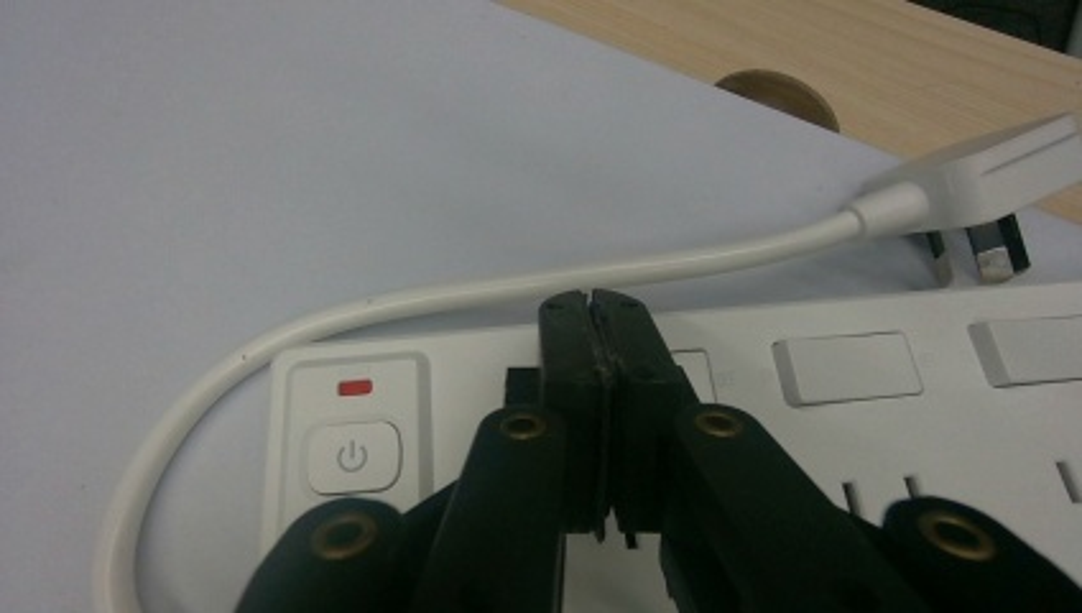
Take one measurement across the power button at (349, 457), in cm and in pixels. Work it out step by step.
True size ≈ 1.8 cm
Edges: (306, 461), (400, 454)
Apparent size = √((400 - 306)² + (461 - 454)²) = 94 px
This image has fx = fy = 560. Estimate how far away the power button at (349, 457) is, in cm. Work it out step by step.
Distance from the camera = focal length × true size / apparent size = 560 × 1.8 / 94 = 10.7 cm
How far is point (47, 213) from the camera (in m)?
0.16
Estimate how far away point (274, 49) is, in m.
0.18
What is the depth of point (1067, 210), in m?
0.18
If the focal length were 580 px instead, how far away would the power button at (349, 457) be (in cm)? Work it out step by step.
Distance from the camera = focal length × true size / apparent size = 580 × 1.8 / 94 = 11.1 cm
